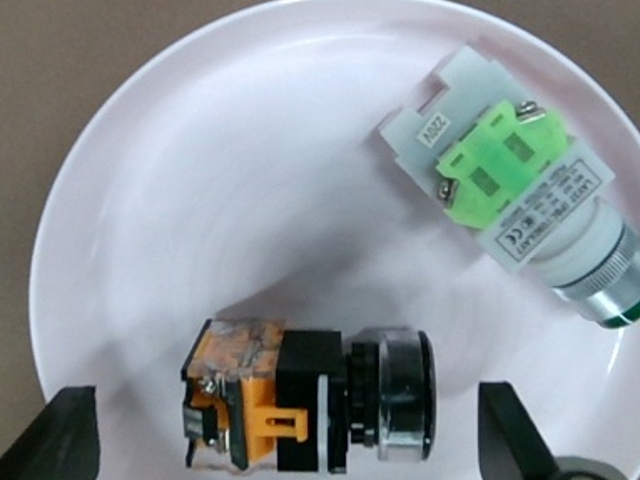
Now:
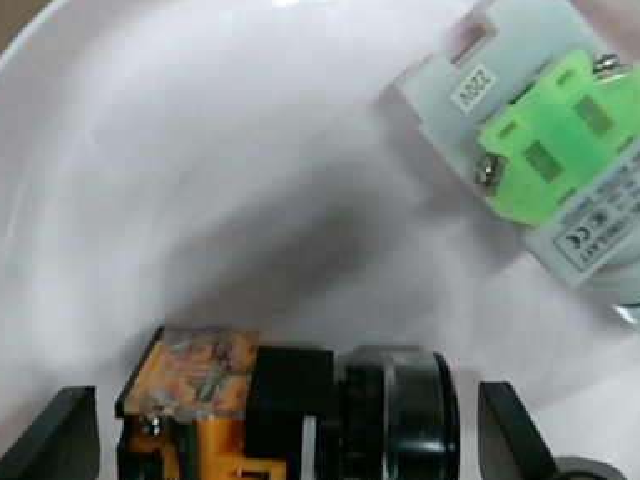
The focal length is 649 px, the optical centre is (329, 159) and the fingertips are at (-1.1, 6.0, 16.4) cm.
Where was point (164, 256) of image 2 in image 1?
[209, 264]
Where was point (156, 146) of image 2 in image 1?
[201, 181]
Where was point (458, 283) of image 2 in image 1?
[437, 277]
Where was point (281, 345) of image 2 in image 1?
[301, 329]
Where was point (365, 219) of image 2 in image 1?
[362, 230]
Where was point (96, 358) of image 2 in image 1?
[161, 343]
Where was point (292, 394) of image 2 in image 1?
[309, 361]
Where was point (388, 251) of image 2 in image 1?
[382, 254]
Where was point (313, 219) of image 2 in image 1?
[322, 232]
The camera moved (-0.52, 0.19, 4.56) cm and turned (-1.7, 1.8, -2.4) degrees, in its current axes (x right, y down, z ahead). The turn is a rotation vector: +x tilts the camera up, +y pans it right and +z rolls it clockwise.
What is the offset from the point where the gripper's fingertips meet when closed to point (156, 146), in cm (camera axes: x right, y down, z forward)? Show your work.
In image 1: (201, 181)
Lens distortion: small
Without the rotation = (201, 181) rotated by (1.7, -1.8, 2.4) degrees = (179, 156)
Parallax in x = 179 - 156 = 23 px
Pixels from centre = 179 - 329 = -150 px
Depth = (focal length * move right - pixels from centre * move ahead) / parallax = (649 * (-0.52) - (-150) * 4.56) / 23 = (-337.48 - (-684)) / 23 = 346.52 / 23 = 15.1 cm
Right of the camera = (x - centre x) * depth / focal length = (156 - 329) * 15.1 / 649 = -4.0 cm
Down from the camera = (y - centre y) * depth / focal length = (146 - 159) * 15.1 / 649 = -0.3 cm
From the fingertips = (right, down, depth) - fingertips = (-4.0, -0.3, 15.1) - (-1.1, 6.0, 16.4) = (-2.9, -6.3, -1.3) cm
Between the fingers? no
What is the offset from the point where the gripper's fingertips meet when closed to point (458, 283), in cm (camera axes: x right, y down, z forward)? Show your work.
In image 1: (437, 277)
Lens distortion: small
Without the rotation = (437, 277) rotated by (1.7, -1.8, 2.4) degrees = (411, 261)
Parallax in x = 411 - 458 = -47 px
Pixels from centre = 411 - 329 = 82 px
Depth = (focal length * move right - pixels from centre * move ahead) / parallax = (649 * (-0.52) - 82 * 4.56) / (-47) = (-337.48 - 373.92) / (-47) = -711.4 / (-47) = 15.1 cm
Right of the camera = (x - centre x) * depth / focal length = (458 - 329) * 15.1 / 649 = 3.0 cm
Down from the camera = (y - centre y) * depth / focal length = (283 - 159) * 15.1 / 649 = 2.9 cm
From the fingertips = (right, down, depth) - fingertips = (3.0, 2.9, 15.1) - (-1.1, 6.0, 16.4) = (4.1, -3.1, -1.3) cm
Between the fingers? no
